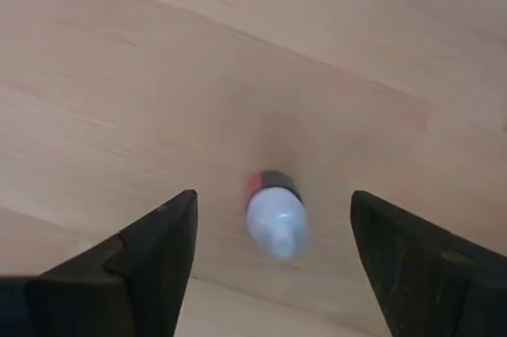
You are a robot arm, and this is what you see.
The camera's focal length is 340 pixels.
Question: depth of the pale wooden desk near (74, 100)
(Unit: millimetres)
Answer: Roughly 124mm from the viewpoint.

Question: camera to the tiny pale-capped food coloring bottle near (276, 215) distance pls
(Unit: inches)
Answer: Around 4.3in.

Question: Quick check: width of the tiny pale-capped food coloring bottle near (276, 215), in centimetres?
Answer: Probably around 2.0cm.

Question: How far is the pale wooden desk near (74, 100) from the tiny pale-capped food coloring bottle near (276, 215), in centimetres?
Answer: They're about 8.5cm apart.

